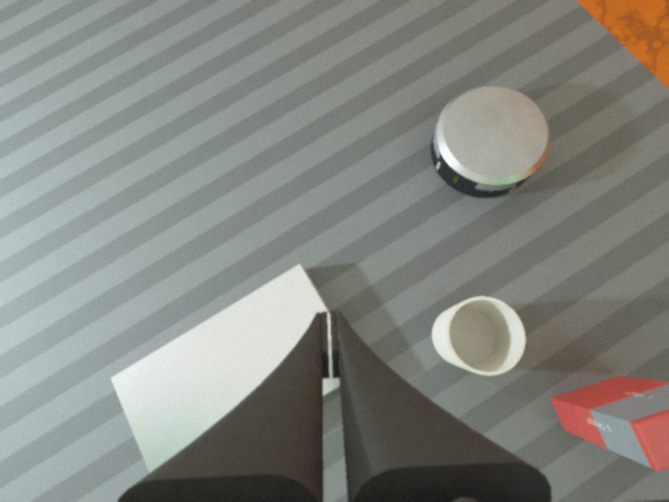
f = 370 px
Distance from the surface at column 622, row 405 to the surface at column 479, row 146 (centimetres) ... 18.7 centimeters
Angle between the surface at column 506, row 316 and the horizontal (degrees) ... 88°
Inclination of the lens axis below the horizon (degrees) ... 76°
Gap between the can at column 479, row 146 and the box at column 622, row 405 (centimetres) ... 15.2 centimeters
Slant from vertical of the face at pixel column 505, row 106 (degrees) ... 90°
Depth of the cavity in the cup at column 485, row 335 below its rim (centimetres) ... 4.7 centimeters
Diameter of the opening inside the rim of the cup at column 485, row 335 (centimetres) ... 4.3 centimeters
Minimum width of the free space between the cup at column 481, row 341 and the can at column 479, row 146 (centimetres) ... 8.8 centimeters
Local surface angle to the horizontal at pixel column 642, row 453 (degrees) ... 90°
